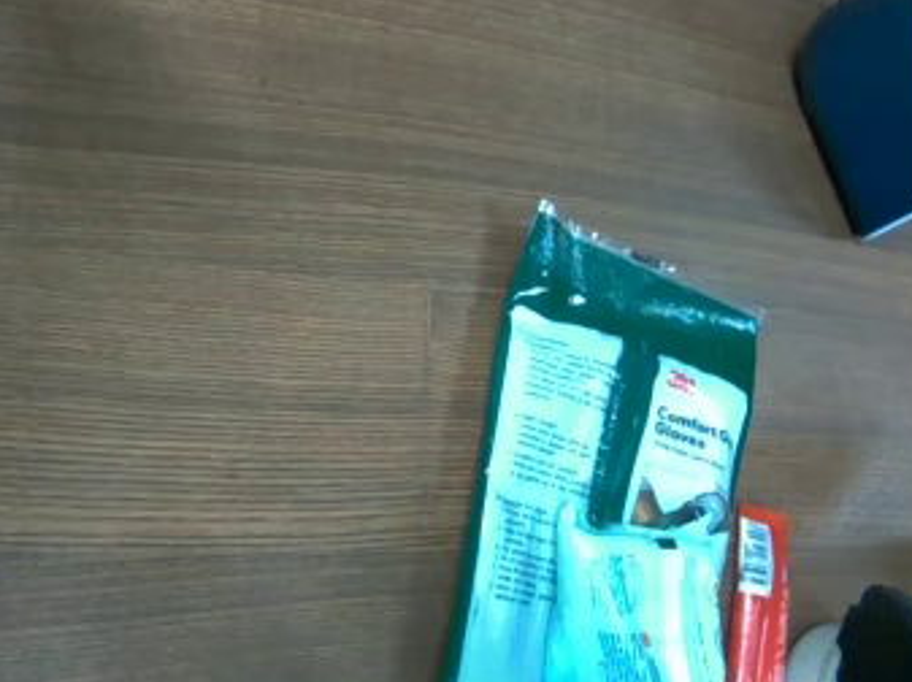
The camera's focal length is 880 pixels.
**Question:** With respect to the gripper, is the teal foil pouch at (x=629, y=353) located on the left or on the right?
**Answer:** right

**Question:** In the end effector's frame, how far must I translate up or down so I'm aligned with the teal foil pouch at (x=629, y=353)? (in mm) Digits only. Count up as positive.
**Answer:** -99

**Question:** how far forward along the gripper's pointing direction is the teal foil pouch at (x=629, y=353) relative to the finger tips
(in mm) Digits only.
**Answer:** 259

